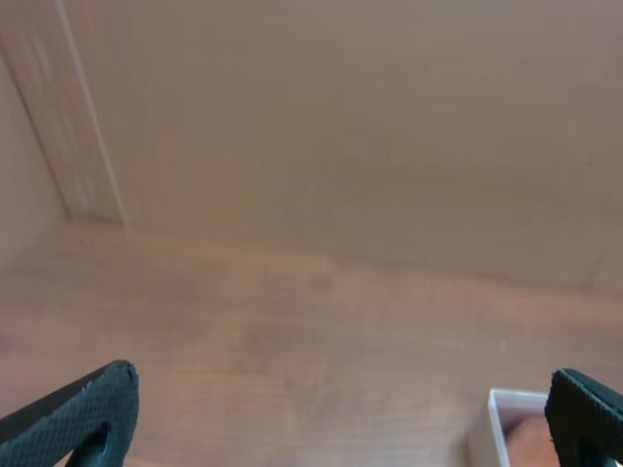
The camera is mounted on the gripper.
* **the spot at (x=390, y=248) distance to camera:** 70.8 centimetres
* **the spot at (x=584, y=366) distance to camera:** 57.1 centimetres
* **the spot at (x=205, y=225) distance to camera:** 74.7 centimetres
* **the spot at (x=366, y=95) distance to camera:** 55.6 centimetres
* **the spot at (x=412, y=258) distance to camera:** 71.2 centimetres
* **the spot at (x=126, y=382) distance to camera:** 9.3 centimetres
